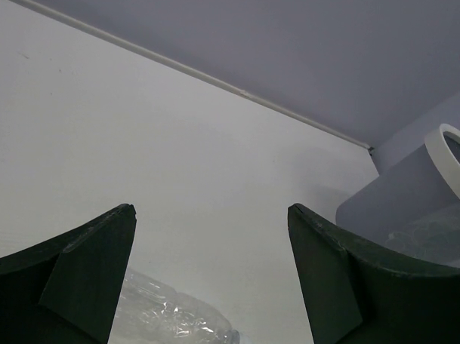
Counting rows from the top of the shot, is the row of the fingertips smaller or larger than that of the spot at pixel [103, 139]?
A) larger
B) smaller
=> A
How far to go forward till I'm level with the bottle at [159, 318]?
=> 0.012 meters
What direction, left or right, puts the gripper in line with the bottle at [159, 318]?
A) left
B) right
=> A
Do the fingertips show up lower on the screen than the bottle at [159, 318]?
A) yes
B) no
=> B
